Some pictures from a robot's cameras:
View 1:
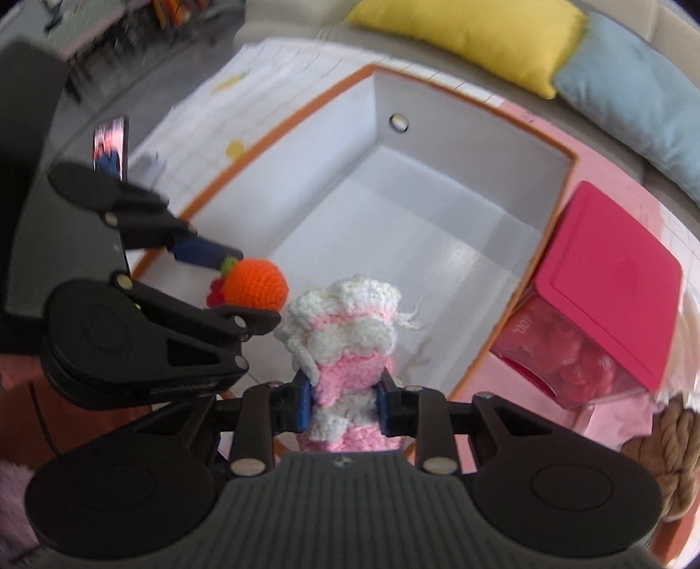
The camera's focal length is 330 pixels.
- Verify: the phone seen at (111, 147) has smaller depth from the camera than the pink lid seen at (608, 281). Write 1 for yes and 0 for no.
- 0
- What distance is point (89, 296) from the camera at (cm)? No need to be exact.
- Its depth is about 9cm.
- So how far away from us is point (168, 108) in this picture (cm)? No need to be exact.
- Its depth is about 122cm.
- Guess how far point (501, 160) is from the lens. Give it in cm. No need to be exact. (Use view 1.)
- The depth is 26cm.
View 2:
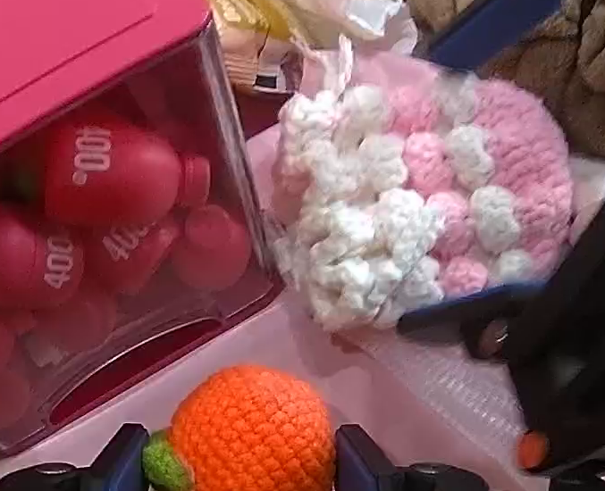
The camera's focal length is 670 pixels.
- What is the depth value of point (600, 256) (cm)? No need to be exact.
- That's 11cm.
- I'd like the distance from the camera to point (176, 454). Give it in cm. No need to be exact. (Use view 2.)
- Point (176, 454) sits about 14cm away.
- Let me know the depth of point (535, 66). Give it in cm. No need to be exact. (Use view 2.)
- Looks like 21cm.
